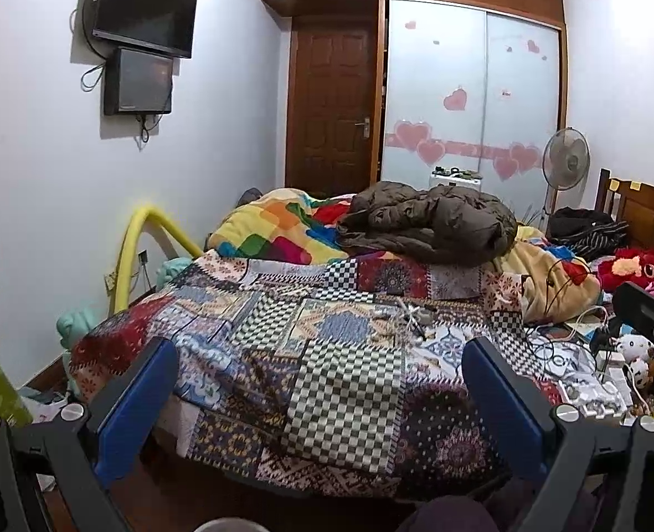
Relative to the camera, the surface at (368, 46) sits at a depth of 264 centimeters.
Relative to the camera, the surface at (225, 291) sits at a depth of 83 centimeters.
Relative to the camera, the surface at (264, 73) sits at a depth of 257 centimeters.
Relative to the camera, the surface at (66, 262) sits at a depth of 100 centimeters.
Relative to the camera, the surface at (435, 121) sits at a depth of 234 centimeters.
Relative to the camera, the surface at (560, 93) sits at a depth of 203 centimeters.
